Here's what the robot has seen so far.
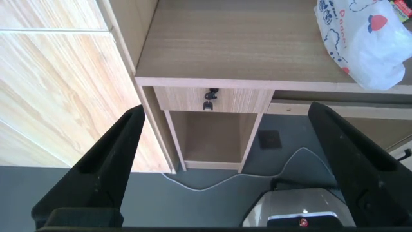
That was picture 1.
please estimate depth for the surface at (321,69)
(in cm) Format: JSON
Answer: {"result_cm": 45.9}
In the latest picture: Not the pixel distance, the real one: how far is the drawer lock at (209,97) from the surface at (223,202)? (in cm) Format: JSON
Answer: {"result_cm": 64.5}
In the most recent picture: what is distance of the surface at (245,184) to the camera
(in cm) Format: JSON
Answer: {"result_cm": 100.5}
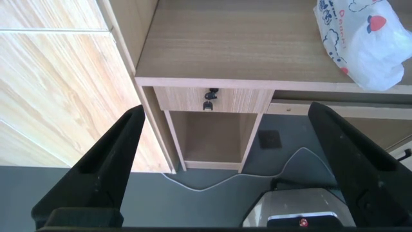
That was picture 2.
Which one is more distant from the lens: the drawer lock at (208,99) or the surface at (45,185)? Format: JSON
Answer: {"result": "surface at (45,185)"}
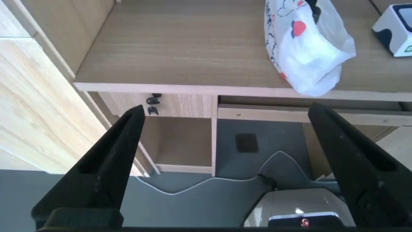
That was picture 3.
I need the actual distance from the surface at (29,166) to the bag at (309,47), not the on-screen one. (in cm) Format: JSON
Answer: {"result_cm": 114.5}
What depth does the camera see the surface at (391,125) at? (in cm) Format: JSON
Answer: {"result_cm": 54.7}
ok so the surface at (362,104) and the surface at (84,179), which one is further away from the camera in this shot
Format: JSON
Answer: {"result": "surface at (362,104)"}
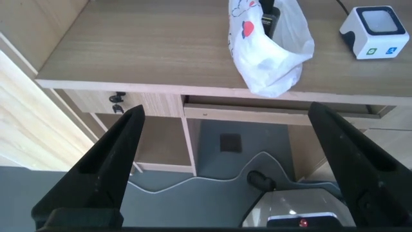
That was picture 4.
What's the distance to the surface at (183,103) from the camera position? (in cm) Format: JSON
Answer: {"result_cm": 52.2}
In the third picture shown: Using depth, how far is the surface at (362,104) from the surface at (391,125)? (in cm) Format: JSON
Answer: {"result_cm": 10.6}
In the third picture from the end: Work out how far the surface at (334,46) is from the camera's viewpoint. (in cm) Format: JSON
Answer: {"result_cm": 44.8}
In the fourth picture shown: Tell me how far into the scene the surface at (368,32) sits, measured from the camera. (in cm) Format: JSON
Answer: {"result_cm": 44.8}
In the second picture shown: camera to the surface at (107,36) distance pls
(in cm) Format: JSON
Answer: {"result_cm": 37.1}
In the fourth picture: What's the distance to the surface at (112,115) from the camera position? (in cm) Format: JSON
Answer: {"result_cm": 71.0}
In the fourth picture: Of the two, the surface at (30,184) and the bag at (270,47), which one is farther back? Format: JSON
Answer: {"result": "surface at (30,184)"}
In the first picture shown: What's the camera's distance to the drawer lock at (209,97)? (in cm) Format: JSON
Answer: {"result_cm": 48.0}
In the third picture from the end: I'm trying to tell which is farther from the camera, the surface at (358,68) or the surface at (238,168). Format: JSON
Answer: {"result": "surface at (238,168)"}
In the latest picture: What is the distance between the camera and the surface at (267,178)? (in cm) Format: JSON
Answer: {"result_cm": 100.9}
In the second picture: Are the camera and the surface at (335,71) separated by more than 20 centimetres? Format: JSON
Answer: {"result": true}
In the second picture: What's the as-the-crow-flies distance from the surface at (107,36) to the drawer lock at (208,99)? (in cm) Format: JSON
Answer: {"result_cm": 23.7}
